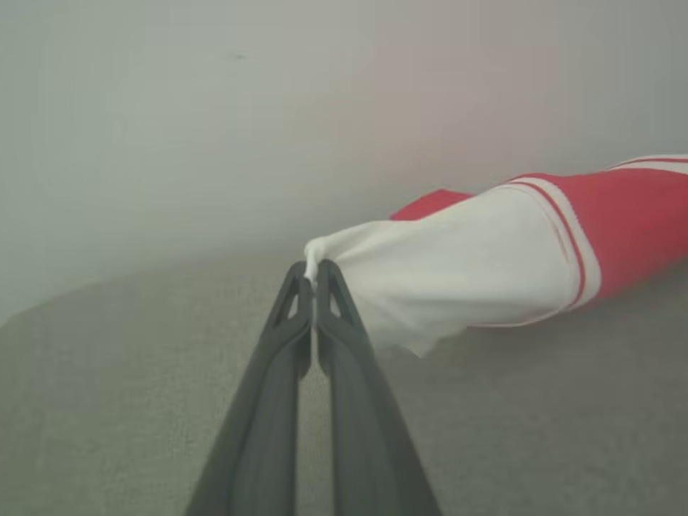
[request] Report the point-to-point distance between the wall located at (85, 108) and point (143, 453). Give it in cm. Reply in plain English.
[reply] Around 37.8 cm, point to point.
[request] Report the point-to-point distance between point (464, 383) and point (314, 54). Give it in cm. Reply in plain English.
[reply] Around 36.2 cm, point to point.
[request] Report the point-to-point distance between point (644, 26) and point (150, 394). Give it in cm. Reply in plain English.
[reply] Around 66.1 cm, point to point.
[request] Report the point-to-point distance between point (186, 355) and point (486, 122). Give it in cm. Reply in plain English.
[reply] Around 44.5 cm, point to point.
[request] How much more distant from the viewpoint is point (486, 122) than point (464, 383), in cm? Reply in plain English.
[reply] About 23.6 cm further away.
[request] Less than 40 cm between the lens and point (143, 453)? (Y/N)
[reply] Y.
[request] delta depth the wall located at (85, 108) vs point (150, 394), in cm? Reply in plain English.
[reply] Depth difference is 13.7 cm.
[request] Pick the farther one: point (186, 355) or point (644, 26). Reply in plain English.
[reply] Point (644, 26), by depth.
